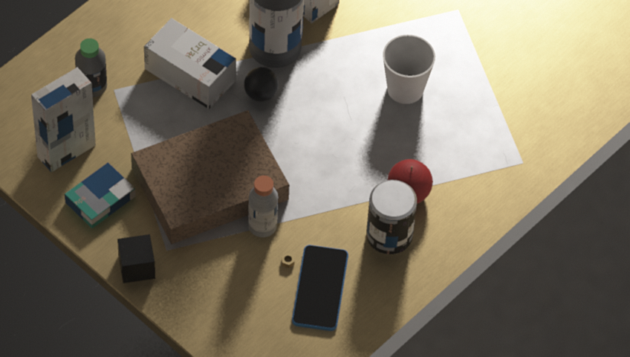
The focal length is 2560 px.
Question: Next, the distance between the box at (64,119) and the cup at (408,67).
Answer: It comes to 1.9 feet.

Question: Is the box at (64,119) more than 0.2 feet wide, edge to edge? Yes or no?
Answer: yes

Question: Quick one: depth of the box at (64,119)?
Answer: I'd say 13.2 feet.

